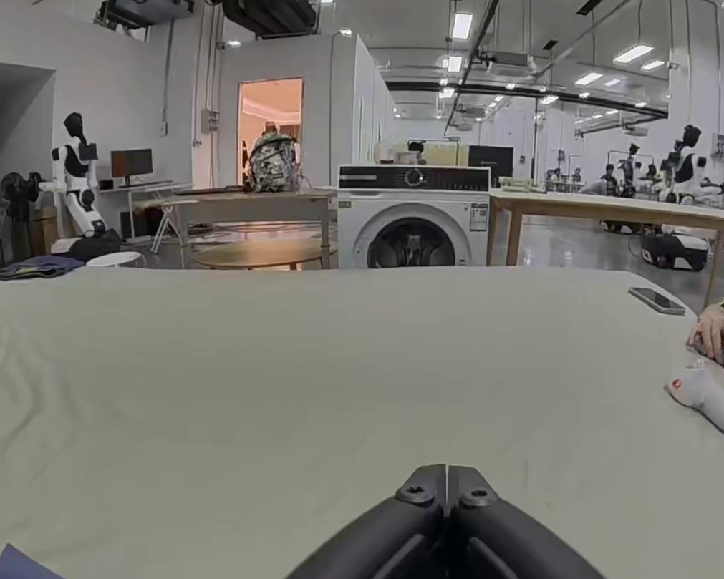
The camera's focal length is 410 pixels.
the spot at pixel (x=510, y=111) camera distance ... 726.1 cm
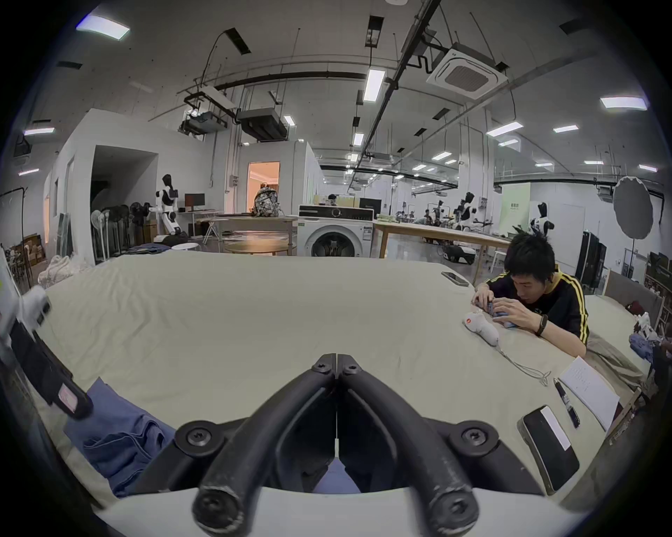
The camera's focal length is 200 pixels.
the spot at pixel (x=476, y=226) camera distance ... 350.6 cm
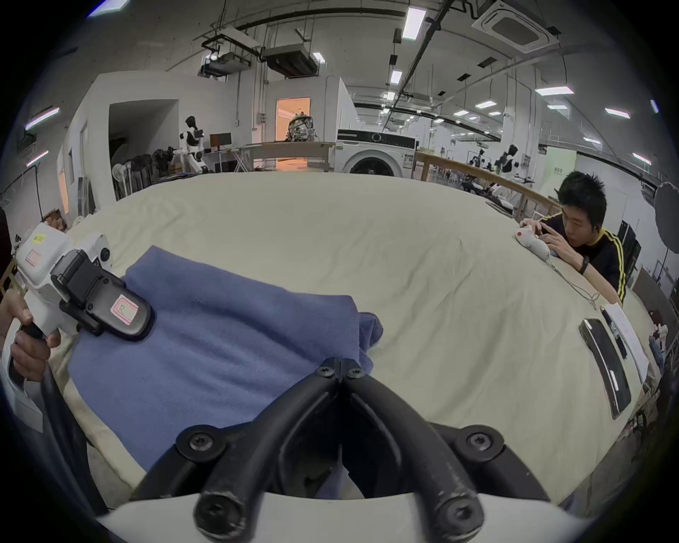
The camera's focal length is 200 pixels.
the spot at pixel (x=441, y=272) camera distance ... 24.0 cm
